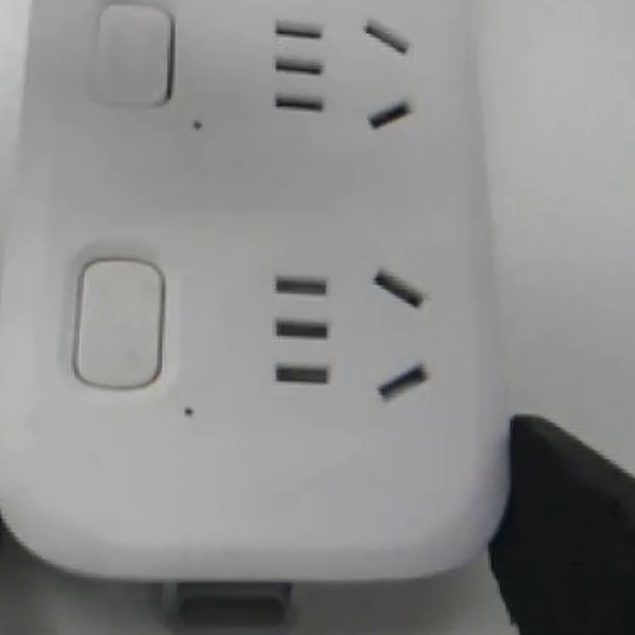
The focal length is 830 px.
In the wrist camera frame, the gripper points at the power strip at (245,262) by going up.
